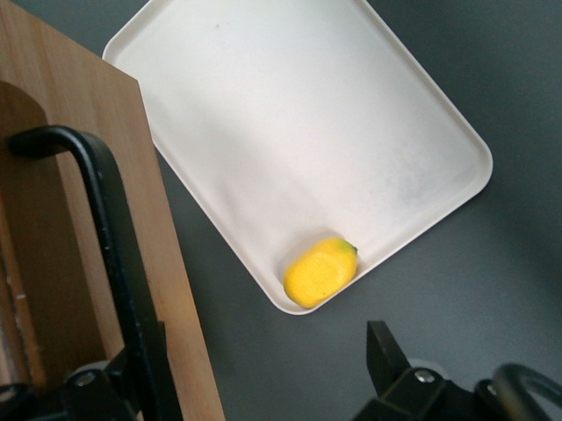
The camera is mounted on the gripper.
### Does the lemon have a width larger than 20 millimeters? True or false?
True.

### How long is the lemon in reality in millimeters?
82

